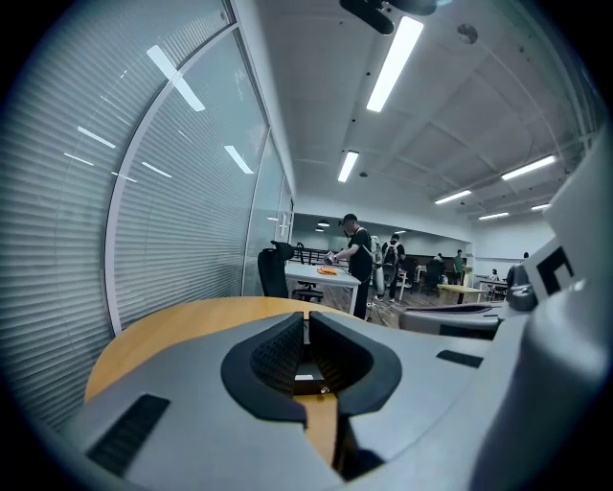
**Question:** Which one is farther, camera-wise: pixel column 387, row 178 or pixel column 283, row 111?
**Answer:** Pixel column 387, row 178.

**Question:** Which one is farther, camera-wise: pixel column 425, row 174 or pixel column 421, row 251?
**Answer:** Pixel column 421, row 251.

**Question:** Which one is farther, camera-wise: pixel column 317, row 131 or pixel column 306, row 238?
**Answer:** Pixel column 306, row 238.

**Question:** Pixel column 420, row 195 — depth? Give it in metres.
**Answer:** Approximately 4.7 metres.

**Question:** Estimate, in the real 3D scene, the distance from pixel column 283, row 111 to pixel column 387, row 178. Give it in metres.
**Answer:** Approximately 4.4 metres.

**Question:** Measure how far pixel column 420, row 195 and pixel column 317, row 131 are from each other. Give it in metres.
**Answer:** Approximately 4.7 metres.

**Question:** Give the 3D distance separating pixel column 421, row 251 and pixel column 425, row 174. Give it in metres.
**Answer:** Approximately 3.4 metres.

